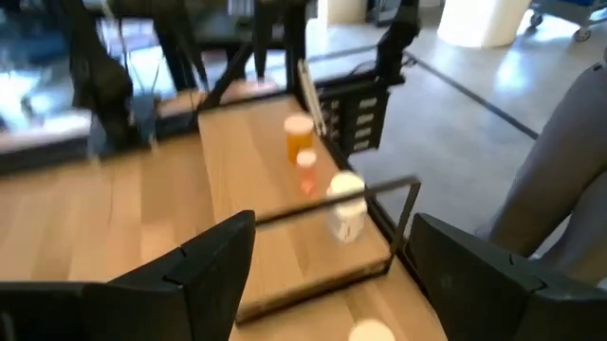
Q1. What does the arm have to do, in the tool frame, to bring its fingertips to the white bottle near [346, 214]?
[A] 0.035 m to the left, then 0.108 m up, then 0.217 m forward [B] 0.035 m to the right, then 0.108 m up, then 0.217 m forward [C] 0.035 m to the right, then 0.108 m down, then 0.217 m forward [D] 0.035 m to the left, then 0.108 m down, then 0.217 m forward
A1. C

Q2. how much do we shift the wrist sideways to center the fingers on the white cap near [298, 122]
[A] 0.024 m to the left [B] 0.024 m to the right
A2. A

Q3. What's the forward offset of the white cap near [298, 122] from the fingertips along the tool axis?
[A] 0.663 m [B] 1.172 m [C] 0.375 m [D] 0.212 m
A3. C

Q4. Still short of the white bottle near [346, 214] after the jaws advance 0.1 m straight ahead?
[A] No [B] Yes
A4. B

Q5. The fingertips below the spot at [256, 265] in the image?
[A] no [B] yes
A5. A

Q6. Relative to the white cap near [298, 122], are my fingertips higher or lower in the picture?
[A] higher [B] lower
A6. B

